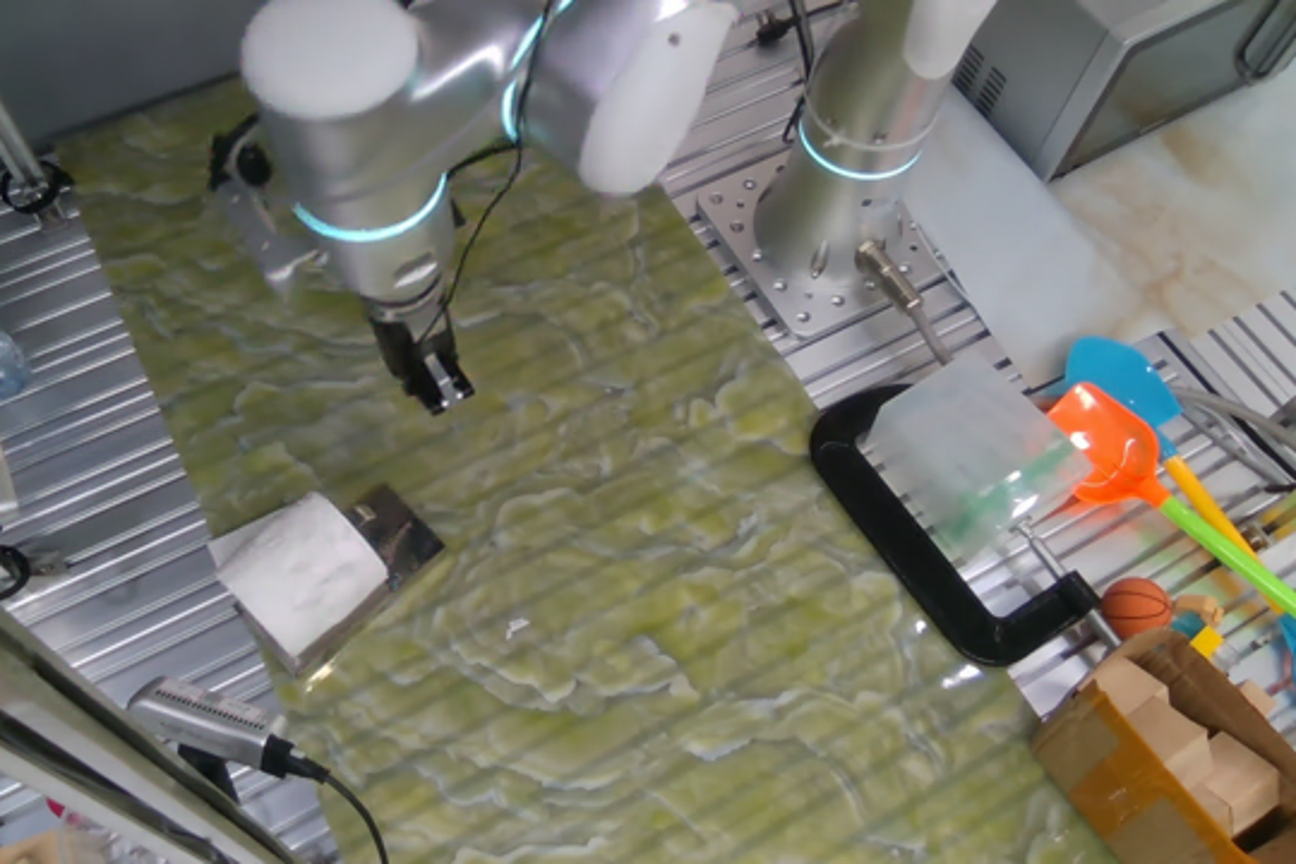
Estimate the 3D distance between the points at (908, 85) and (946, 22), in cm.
8.3
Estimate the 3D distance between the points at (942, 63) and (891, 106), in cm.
5.7
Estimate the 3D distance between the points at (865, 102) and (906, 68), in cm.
5.4
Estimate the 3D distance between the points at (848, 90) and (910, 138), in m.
0.085
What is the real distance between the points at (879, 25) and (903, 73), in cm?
5.0
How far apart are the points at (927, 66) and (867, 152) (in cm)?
11.3
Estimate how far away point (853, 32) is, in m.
0.971
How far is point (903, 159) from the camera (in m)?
1.070
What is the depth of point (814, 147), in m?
1.085
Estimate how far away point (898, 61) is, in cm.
95.1
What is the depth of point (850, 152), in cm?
105.6
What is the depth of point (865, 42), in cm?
96.0
